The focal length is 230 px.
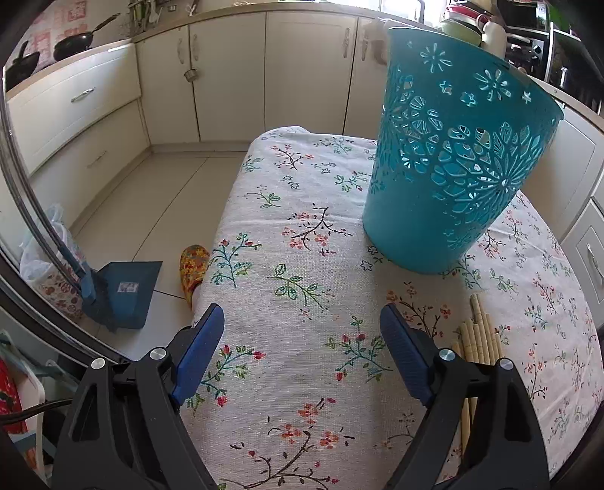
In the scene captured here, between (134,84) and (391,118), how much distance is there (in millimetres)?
1336

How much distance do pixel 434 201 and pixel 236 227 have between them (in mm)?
143

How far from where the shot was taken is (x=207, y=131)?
1.027 metres

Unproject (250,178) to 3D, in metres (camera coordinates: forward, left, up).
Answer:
(0.223, 0.050, 0.066)

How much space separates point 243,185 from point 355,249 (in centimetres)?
12.3

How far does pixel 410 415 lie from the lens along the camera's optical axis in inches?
3.73

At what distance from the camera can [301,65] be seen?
2.447 feet

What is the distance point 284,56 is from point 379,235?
0.954m

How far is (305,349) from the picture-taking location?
0.123 metres

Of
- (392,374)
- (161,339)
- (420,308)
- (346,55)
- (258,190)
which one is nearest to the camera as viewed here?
(392,374)

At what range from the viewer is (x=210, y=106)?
0.919m

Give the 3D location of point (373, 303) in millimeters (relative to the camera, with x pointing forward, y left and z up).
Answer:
(145, -48, -39)

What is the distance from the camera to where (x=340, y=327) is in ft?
0.439

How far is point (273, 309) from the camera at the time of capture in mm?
138

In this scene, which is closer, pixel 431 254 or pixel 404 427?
pixel 404 427

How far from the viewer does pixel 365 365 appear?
0.386 feet

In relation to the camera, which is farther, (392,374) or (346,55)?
(346,55)

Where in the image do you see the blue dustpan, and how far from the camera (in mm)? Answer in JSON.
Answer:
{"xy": [127, 288], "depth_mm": 552}
